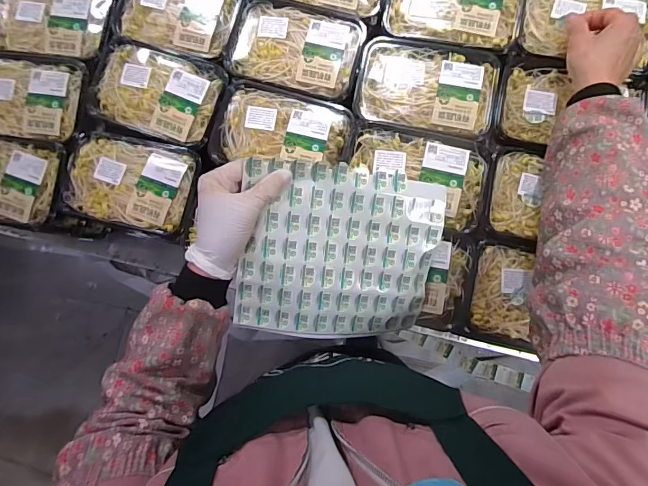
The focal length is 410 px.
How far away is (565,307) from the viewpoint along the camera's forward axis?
33.2cm

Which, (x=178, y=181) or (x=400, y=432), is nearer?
(x=400, y=432)

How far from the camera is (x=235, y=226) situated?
15.51 inches

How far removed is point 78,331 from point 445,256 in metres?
1.584

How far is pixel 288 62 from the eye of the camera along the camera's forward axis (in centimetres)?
57.0

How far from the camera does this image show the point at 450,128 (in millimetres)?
540

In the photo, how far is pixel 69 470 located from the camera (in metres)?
0.362

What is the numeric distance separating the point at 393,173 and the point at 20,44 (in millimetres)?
599

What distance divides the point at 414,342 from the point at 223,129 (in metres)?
1.133

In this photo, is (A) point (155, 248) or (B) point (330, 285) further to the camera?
(A) point (155, 248)

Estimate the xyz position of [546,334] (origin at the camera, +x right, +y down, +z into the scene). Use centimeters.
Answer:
(18.9, 7.8, 35.0)

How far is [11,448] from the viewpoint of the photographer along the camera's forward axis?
141.5 cm

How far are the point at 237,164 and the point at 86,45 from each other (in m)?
0.396

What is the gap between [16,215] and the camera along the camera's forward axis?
0.577 m

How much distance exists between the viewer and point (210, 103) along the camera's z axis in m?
0.567

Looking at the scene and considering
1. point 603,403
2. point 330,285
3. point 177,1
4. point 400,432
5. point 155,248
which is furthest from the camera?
point 155,248

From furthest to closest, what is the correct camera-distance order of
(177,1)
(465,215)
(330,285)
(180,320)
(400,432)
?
(177,1), (465,215), (330,285), (180,320), (400,432)

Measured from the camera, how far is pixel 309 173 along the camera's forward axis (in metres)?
0.408

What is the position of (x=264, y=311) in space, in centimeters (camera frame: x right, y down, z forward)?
(-6.3, 7.4, 44.6)

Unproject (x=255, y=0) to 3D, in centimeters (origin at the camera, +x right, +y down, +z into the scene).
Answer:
(-9.7, -34.2, 58.3)

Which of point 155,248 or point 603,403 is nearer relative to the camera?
point 603,403

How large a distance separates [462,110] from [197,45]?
0.376 m

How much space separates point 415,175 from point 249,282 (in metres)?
0.253
